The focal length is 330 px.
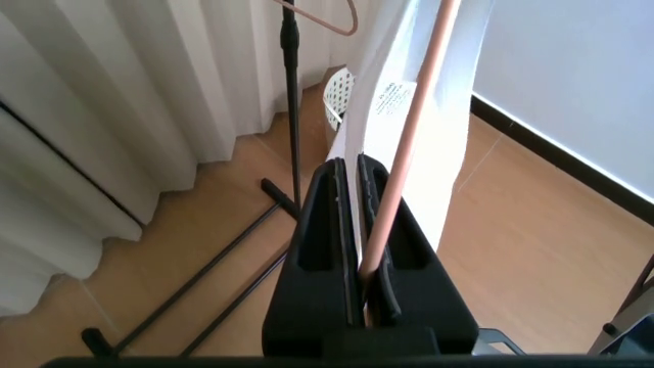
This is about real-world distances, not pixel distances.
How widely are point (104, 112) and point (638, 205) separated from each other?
6.188 feet

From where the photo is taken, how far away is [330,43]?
1.415 meters

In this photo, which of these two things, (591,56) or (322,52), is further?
(322,52)

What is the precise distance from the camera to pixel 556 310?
3.770 ft

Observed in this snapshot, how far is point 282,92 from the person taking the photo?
4.587ft

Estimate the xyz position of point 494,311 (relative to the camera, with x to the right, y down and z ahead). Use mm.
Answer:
(593, 443, 1148)

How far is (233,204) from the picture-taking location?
1.296 m

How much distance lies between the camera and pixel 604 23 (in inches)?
41.56

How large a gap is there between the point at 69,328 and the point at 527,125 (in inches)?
75.20

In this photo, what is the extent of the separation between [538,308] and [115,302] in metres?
1.444

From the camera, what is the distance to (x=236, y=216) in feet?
4.169

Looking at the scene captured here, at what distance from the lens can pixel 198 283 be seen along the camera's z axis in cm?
113.9

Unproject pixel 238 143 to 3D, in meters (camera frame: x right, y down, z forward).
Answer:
(-0.370, -0.176, 1.451)

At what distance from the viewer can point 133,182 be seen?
1048mm

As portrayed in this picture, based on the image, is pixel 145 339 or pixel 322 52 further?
pixel 322 52

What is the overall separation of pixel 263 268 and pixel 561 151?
132.8 cm

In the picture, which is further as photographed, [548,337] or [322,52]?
[322,52]

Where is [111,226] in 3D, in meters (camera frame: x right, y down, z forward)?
(-0.677, 0.136, 1.059)

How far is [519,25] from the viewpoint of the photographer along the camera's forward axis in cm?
127.2

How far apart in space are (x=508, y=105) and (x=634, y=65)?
0.460 meters

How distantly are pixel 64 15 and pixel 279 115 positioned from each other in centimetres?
95.2
